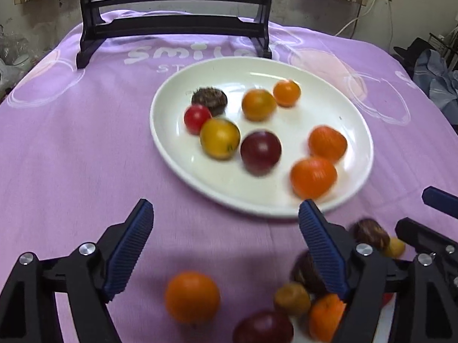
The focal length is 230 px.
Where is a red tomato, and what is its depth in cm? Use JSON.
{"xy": [196, 115], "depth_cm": 23.4}
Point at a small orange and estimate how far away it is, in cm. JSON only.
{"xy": [192, 297], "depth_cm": 11.9}
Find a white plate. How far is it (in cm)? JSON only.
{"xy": [225, 182], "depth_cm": 21.0}
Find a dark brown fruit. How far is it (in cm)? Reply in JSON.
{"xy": [261, 336], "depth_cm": 10.2}
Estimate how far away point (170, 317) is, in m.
0.13
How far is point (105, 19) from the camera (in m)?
0.46
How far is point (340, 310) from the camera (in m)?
0.11
